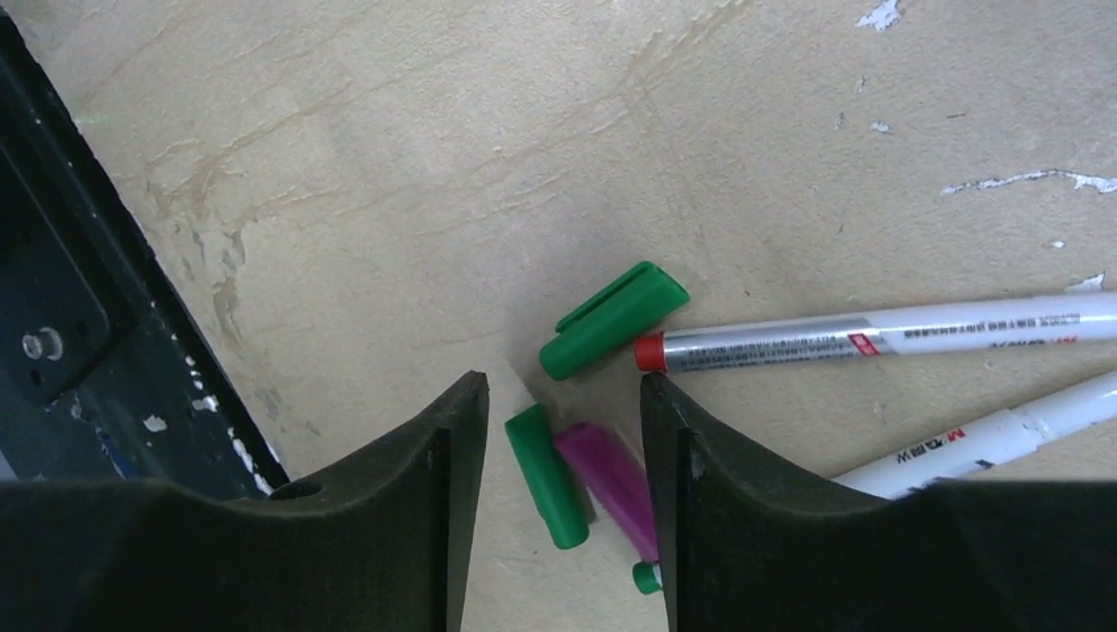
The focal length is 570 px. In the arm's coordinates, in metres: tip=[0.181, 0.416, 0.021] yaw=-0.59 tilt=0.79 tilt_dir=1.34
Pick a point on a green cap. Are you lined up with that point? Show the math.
Green cap: pixel (548, 477)
Going straight down, the gripper lands at: (570, 378)
Offset right in the image ≈ -0.006 m
Offset up in the image ≈ -0.029 m
Image right, in the arm's axes = (cos(yaw), sin(yaw)) = (cos(-0.59), sin(-0.59)) = (0.831, -0.556)
Image up, in the arm's axes = (-sin(yaw), cos(yaw)) = (0.556, 0.831)
Move = offset right × image right + offset up × image up = -0.006 × (0.831, -0.556) + (-0.029) × (0.556, 0.831) = (-0.021, -0.021) m
Target = tip + move = (0.181, 0.416) + (-0.021, -0.021) = (0.160, 0.395) m
Length of the move = √((-0.021)² + (-0.021)²) = 0.030 m
Lined up (within 0.02 m)? 0.030 ≥ 0.02, so no
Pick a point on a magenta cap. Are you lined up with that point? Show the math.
Magenta cap: pixel (613, 487)
Going straight down, the gripper lands at: (570, 378)
Offset right in the image ≈ 0.013 m
Offset up in the image ≈ -0.029 m
Image right, in the arm's axes = (cos(yaw), sin(yaw)) = (cos(-0.59), sin(-0.59)) = (0.831, -0.556)
Image up, in the arm's axes = (-sin(yaw), cos(yaw)) = (0.556, 0.831)
Move = offset right × image right + offset up × image up = 0.013 × (0.831, -0.556) + (-0.029) × (0.556, 0.831) = (-0.005, -0.031) m
Target = tip + move = (0.181, 0.416) + (-0.005, -0.031) = (0.176, 0.385) m
Length of the move = √((-0.005)² + (-0.031)²) = 0.031 m
Lined up (within 0.02 m)? 0.031 ≥ 0.02, so no
